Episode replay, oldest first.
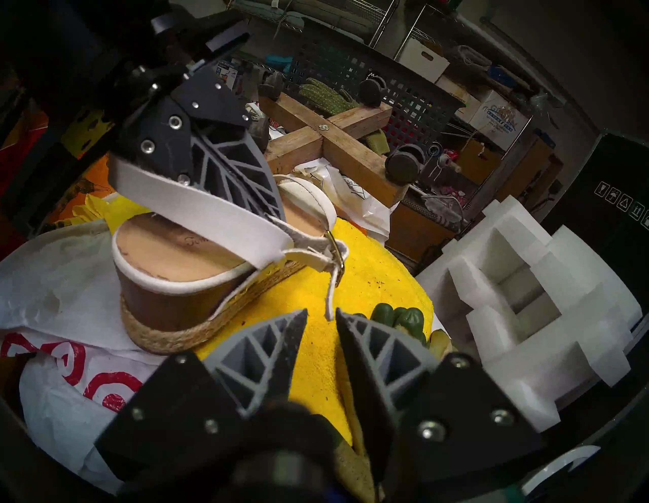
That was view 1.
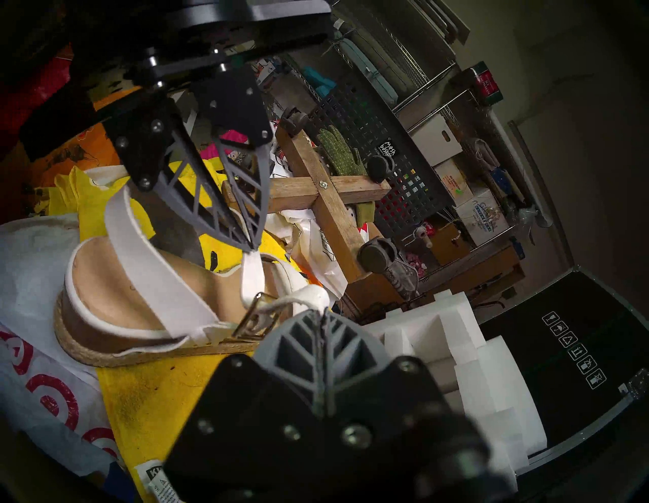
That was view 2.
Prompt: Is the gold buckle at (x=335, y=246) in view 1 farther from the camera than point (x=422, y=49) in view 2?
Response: no

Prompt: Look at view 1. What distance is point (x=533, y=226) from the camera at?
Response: 859mm

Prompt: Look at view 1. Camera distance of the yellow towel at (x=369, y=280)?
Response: 275mm

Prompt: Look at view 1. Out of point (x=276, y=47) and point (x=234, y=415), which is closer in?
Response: point (x=234, y=415)

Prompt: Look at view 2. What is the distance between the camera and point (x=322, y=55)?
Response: 1948mm

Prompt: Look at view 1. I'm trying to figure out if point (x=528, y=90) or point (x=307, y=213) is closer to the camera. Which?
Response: point (x=307, y=213)

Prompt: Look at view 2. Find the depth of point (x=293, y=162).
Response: 438mm

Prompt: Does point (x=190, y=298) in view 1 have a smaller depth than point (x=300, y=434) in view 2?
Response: no

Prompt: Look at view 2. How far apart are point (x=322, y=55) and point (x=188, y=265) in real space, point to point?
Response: 2434mm

